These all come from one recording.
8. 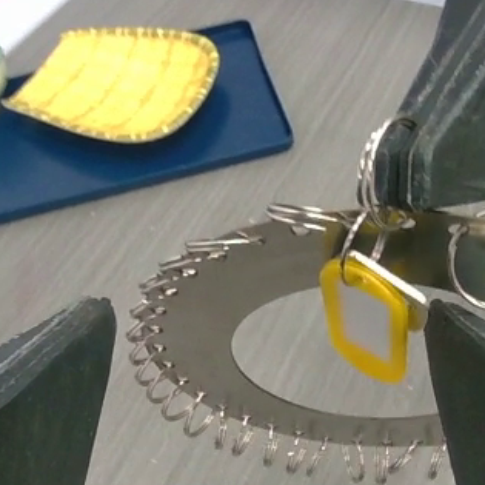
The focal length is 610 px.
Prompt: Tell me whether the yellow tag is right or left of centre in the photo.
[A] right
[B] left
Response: A

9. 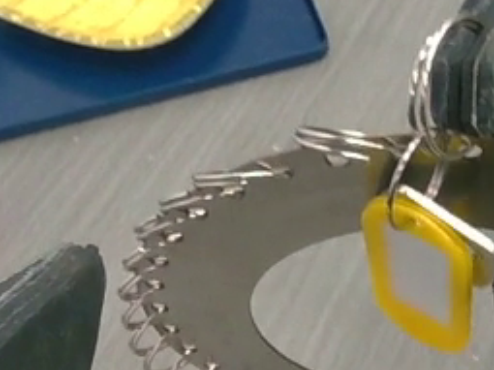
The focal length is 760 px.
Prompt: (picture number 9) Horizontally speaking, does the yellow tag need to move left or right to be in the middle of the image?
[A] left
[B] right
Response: A

